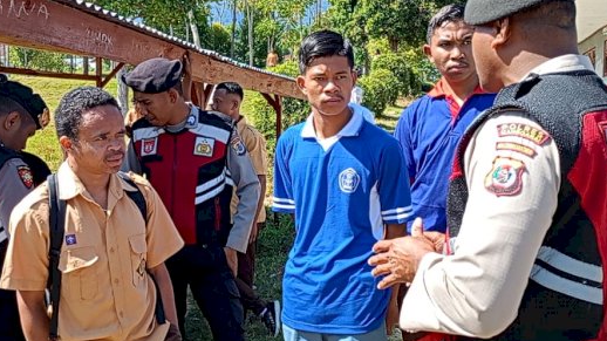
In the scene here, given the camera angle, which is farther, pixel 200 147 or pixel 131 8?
pixel 131 8

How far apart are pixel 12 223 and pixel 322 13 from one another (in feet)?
111

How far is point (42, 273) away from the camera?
2100 mm

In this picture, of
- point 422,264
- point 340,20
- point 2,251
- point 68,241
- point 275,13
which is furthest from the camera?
point 275,13

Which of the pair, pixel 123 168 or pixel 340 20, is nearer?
pixel 123 168

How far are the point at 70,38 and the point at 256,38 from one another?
34.4 meters

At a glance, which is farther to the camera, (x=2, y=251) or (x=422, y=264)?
(x=2, y=251)

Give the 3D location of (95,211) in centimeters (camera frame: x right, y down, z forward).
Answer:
(-75, 15, 218)

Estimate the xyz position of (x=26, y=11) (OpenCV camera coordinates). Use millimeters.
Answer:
(-1287, -740, 2814)

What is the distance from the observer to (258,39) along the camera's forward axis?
36587 millimetres

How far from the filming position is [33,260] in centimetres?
207

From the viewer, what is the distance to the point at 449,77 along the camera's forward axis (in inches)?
113

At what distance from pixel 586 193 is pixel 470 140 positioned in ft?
0.86

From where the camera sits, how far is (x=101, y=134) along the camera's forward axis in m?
2.17

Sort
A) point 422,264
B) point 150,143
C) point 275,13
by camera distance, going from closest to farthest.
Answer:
point 422,264
point 150,143
point 275,13

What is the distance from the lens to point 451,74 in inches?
112

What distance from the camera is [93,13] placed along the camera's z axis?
3.40 metres

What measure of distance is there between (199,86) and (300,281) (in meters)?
3.65

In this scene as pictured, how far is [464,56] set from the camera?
2.83 meters

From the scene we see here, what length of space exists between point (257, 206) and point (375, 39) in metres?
18.8

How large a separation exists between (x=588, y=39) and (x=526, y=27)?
16.5 m

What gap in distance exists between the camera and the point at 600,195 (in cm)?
128

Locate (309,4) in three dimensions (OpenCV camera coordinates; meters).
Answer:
(0.34, -8.99, 32.98)
